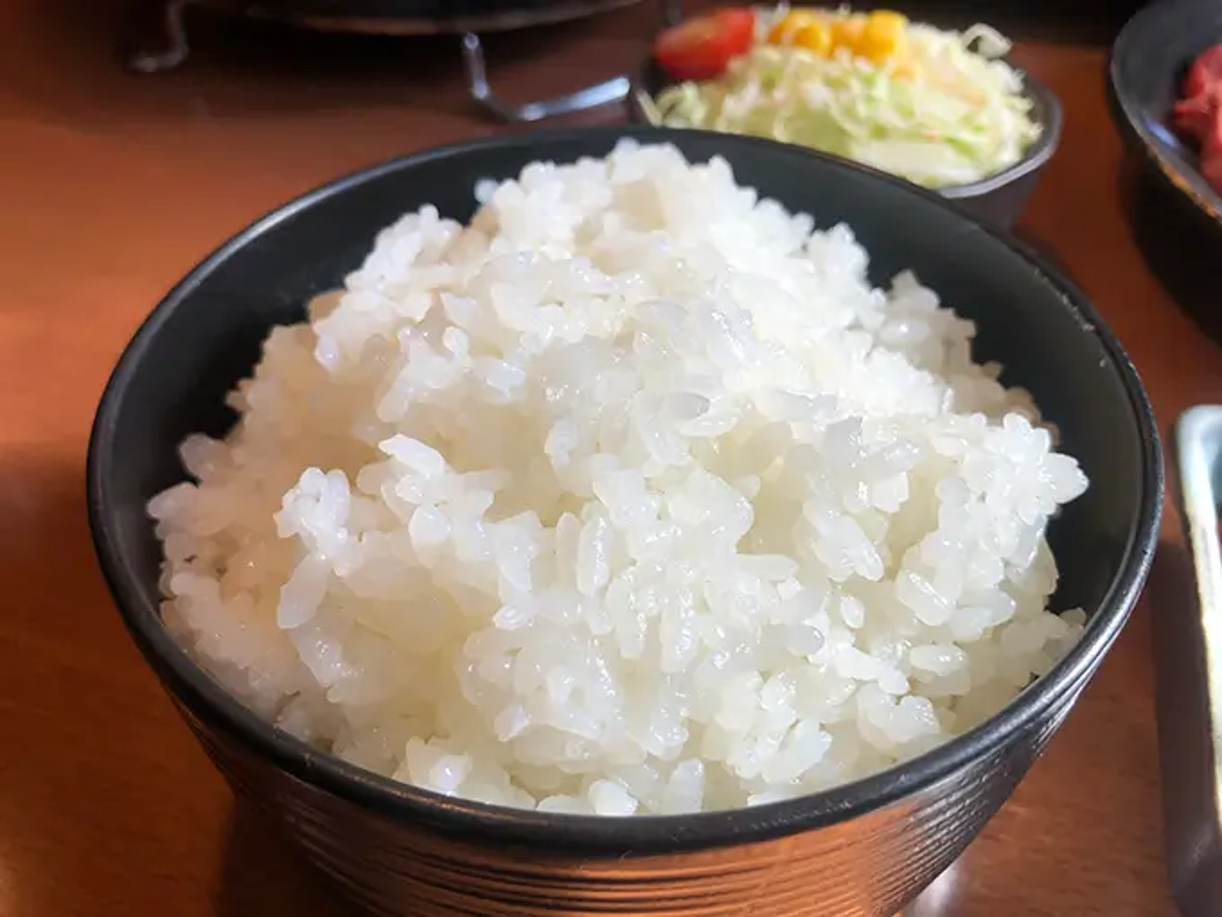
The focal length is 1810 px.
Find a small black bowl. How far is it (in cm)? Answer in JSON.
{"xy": [978, 195], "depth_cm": 36.4}
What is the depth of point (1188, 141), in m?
0.403
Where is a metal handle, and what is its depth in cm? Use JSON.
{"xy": [538, 106], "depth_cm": 44.5}
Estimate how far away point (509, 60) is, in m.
0.476
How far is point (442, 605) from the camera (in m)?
0.256
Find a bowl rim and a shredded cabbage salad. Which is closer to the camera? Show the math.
Bowl rim: at (608, 827), depth: about 22.8 cm
Shredded cabbage salad: at (874, 105), depth: about 39.5 cm
Depths: 22.8 < 39.5
Closer: bowl rim
